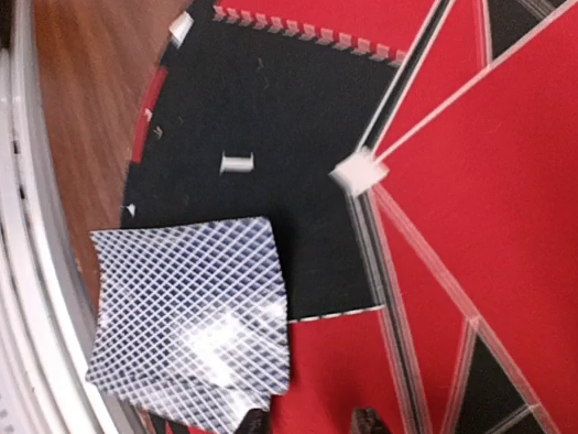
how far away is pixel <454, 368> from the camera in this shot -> The camera is 10.7 centimeters from pixel <454, 368>.
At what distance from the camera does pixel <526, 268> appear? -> Looks like 10.3 centimeters.
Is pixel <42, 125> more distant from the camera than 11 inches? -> No
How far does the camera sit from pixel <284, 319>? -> I'd estimate 12.2 centimeters.
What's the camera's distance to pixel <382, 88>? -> About 12.4 centimeters.
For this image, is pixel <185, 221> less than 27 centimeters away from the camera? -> Yes
